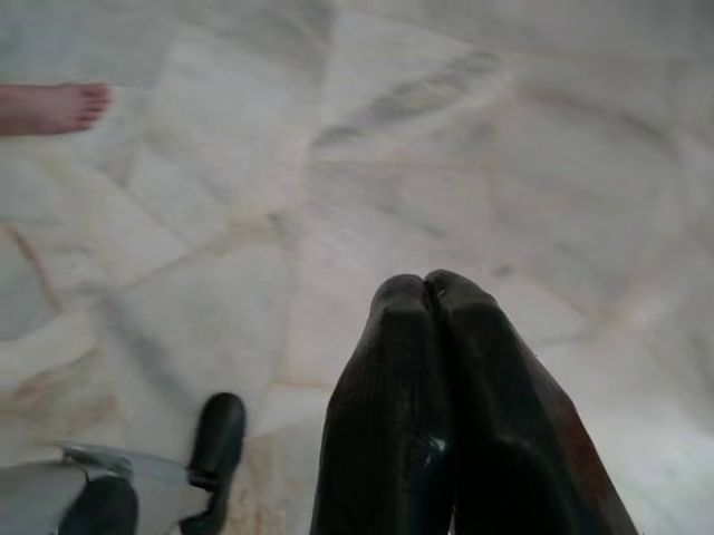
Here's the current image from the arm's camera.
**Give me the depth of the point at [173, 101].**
About 897 mm from the camera.

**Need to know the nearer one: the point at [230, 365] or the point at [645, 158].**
Should be the point at [230, 365].

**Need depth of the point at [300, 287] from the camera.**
Looks like 750 mm.

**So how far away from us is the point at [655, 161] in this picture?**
Roughly 840 mm from the viewpoint.

